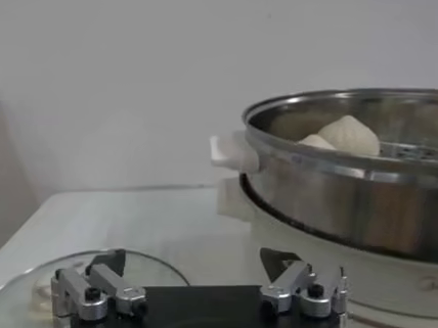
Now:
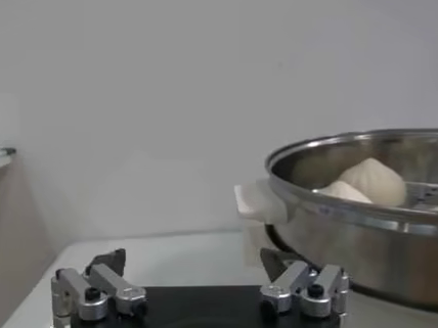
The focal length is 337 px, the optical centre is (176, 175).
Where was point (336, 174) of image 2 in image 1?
[313, 130]
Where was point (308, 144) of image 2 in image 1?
[288, 100]
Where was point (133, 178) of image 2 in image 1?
[116, 130]
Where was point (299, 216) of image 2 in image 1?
[271, 164]
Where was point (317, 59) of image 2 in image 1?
[308, 15]
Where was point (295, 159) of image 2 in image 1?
[274, 115]
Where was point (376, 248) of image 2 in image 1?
[340, 195]
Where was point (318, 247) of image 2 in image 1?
[287, 195]
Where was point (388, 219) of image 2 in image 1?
[355, 167]
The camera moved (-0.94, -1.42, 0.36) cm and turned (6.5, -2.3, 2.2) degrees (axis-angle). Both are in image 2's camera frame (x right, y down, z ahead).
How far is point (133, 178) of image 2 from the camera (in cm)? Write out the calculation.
Match in image 1: (116, 130)
Lens distortion: small
With the camera's turn undone = (116, 130) rotated by (-6.5, 2.3, -2.2) degrees = (129, 171)
Disparity in y = 171 - 178 = -7 px, too small to triangulate
Estimated depth ≈ 70.3 cm
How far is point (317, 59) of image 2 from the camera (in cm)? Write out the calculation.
Match in image 1: (308, 15)
Lens distortion: small
With the camera's turn undone = (308, 15) rotated by (-6.5, 2.3, -2.2) degrees = (312, 53)
Disparity in y = 53 - 59 = -6 px, too small to triangulate
Estimated depth ≈ 59.7 cm
